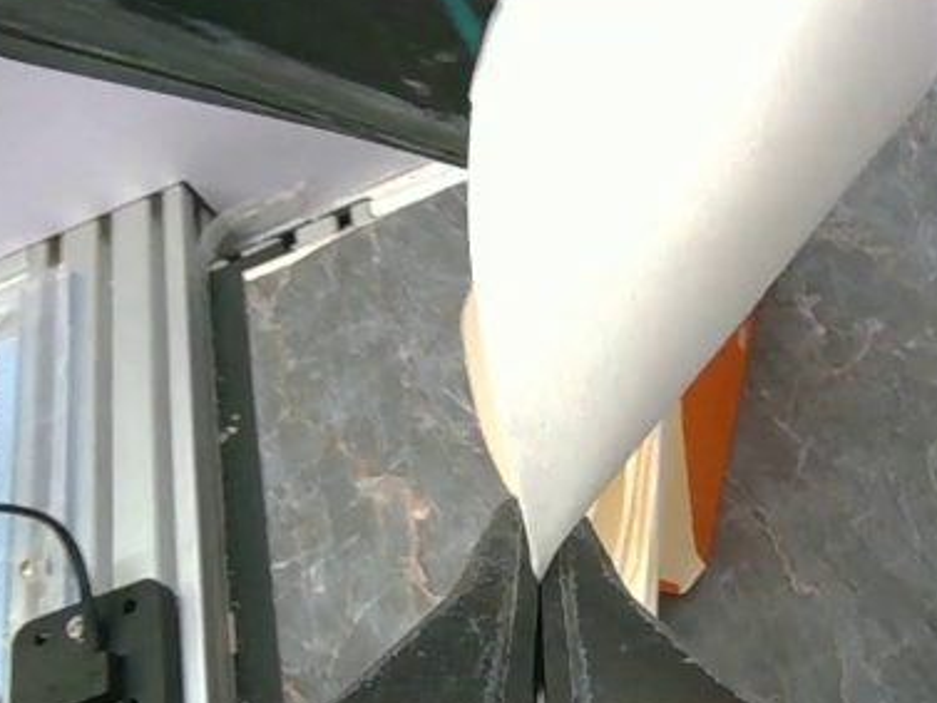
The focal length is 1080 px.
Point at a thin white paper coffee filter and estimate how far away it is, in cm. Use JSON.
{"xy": [724, 26], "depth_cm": 11.0}
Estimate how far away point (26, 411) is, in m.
0.493
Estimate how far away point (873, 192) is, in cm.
41.2
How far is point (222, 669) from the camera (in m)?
0.402
